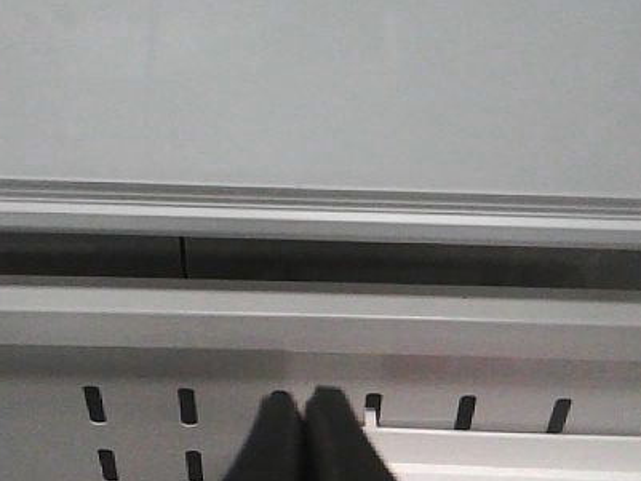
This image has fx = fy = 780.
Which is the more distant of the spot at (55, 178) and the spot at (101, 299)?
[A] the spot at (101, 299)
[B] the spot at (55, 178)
A

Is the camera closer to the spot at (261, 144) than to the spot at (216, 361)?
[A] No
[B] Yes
B

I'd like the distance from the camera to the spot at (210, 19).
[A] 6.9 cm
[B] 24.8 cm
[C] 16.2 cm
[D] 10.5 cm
B

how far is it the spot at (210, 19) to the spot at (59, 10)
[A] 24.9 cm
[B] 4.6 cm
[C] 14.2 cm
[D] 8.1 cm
B

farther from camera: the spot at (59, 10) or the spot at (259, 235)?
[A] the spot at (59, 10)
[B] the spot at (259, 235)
B

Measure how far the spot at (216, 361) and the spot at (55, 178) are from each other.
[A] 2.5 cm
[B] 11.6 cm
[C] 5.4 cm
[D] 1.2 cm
B

